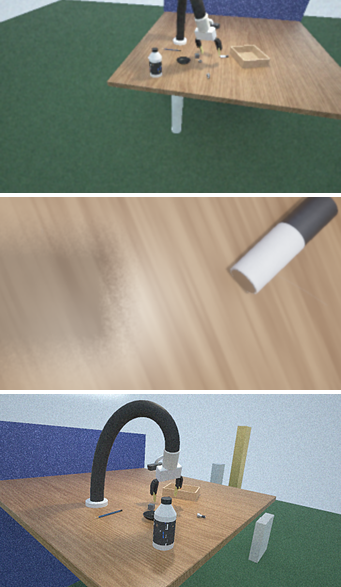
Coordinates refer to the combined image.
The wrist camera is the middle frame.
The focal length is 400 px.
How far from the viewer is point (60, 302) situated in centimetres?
15.4

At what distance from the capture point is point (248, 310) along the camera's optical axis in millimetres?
171

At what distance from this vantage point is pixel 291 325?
0.577 ft

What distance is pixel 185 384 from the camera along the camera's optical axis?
0.538ft

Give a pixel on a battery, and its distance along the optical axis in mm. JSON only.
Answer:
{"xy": [284, 241], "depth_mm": 161}

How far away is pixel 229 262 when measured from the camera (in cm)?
17.0

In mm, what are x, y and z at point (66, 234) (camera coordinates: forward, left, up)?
(155, 42, 23)

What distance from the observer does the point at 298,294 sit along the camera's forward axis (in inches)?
6.97

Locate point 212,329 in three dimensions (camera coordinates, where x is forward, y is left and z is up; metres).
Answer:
(0.168, -0.017, -0.015)

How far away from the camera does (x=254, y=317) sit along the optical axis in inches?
6.77

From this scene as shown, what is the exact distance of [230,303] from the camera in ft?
0.56
